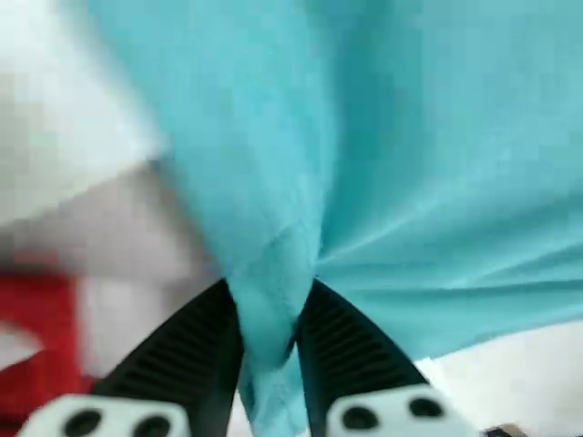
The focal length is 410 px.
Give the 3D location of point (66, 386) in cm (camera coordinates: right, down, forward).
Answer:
(-6.5, 4.8, 11.8)

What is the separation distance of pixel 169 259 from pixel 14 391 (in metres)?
0.057

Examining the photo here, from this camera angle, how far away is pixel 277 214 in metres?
0.113

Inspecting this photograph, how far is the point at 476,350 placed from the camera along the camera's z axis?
168 millimetres

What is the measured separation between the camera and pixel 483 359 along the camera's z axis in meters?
0.173

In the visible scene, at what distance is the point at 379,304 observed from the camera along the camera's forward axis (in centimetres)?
14.0

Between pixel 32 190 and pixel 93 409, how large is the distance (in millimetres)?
49

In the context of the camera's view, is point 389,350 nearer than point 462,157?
Yes

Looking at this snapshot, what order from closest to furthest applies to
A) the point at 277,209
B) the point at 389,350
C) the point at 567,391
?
1. the point at 389,350
2. the point at 277,209
3. the point at 567,391

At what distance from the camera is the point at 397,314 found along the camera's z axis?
142 millimetres

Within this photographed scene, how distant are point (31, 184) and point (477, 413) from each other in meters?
0.219

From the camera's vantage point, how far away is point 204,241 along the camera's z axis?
0.111 m

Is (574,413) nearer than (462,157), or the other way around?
(462,157)

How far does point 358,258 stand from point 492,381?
0.111 m

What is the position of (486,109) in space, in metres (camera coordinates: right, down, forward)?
(0.051, -0.029, 0.109)

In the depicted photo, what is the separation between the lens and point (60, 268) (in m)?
0.106

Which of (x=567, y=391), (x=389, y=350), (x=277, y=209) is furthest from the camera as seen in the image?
(x=567, y=391)

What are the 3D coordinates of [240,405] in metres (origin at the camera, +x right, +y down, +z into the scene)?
(-0.021, 0.075, 0.166)

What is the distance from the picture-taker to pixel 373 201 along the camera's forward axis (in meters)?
0.117

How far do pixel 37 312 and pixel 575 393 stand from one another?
0.809 ft

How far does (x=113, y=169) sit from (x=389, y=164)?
70 millimetres

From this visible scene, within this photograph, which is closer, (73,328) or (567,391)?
(73,328)

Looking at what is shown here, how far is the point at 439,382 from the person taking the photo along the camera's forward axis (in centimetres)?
18.0
